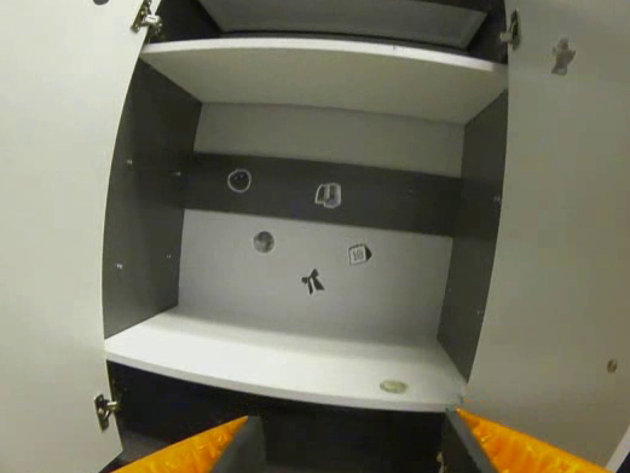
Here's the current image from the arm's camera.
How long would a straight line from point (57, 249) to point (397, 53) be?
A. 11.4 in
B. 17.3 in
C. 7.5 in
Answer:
B.
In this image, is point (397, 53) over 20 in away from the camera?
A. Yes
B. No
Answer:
B.
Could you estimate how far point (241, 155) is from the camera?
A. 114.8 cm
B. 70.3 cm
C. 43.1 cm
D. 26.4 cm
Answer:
B.
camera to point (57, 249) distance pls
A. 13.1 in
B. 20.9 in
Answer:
A.
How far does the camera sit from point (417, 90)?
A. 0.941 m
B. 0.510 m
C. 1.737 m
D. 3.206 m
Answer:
B.
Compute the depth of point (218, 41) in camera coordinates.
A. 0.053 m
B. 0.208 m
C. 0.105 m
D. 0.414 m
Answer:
D.
